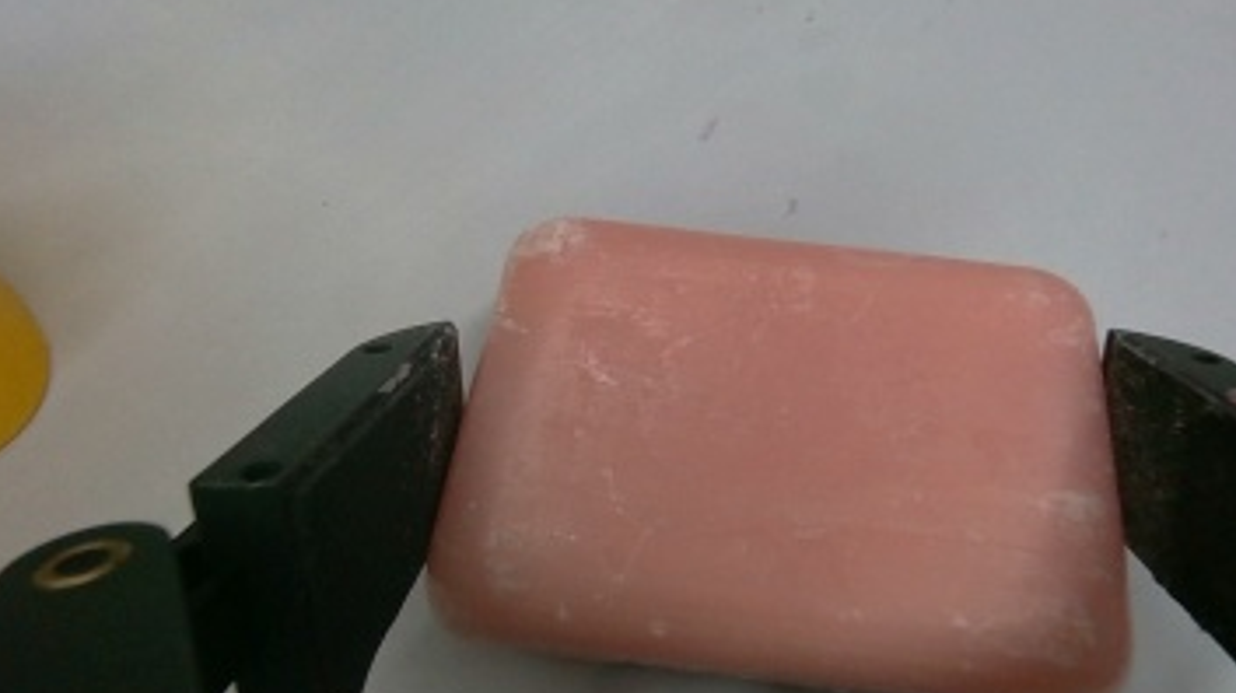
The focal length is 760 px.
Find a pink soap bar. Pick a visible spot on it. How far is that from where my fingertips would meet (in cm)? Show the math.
Where the fingertips would meet: pixel (769, 366), depth ≈ 11.2 cm
Pink soap bar: pixel (779, 484), depth ≈ 7.7 cm
Ahead = object depth - fingertip depth = 7.7 - 11.2 = -3.5 cm
Right of the fingertips ≈ -0.2 cm
Down from the fingertips ≈ 1.0 cm
Distance = √(ahead² + right² + down²) = √((-3.5)² + (-0.2)² + 1.0²) = 3.6 cm
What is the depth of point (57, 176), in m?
0.132
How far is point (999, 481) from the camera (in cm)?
7.8
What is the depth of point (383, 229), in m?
0.130
